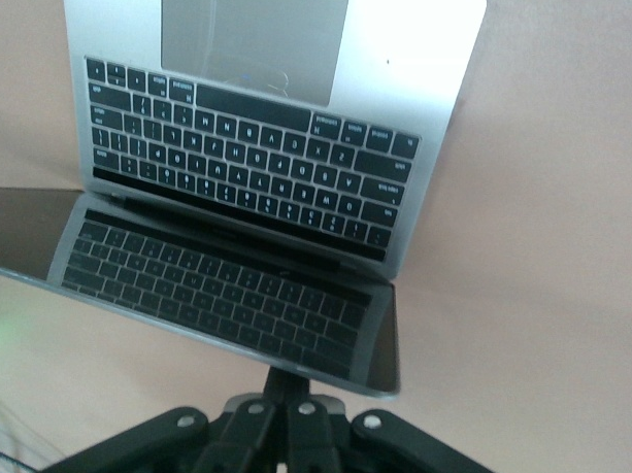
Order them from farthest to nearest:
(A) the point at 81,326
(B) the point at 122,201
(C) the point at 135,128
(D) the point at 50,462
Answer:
1. (D) the point at 50,462
2. (A) the point at 81,326
3. (B) the point at 122,201
4. (C) the point at 135,128

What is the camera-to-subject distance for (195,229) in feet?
1.127

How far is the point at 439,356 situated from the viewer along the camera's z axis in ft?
1.168

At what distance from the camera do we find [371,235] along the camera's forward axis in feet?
1.036

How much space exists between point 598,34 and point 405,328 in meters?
0.251

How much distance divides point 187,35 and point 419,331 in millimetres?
302

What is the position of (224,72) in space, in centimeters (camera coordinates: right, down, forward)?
(-6.8, -12.1, 29.3)

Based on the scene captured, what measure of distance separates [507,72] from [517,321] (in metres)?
0.193

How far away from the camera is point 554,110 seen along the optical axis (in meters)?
0.256

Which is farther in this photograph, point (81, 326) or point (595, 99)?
point (81, 326)

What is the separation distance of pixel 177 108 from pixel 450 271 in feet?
0.830

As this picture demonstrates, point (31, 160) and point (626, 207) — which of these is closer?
point (626, 207)

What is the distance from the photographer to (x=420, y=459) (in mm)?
94

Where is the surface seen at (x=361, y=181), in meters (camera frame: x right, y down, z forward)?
(0.034, -0.041, 0.301)

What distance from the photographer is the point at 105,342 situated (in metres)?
0.468

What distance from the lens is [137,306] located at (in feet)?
0.725

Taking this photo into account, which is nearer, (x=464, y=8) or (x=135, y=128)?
(x=464, y=8)

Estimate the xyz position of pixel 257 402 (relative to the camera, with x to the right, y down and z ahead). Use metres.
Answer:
(-0.018, 0.050, 0.121)

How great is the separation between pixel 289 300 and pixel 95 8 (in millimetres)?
266

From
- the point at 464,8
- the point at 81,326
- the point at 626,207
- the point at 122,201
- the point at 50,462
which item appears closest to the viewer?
the point at 464,8

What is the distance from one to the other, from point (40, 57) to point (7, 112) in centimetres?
7.2

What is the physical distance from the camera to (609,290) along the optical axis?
0.294m

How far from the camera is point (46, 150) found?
1.230ft
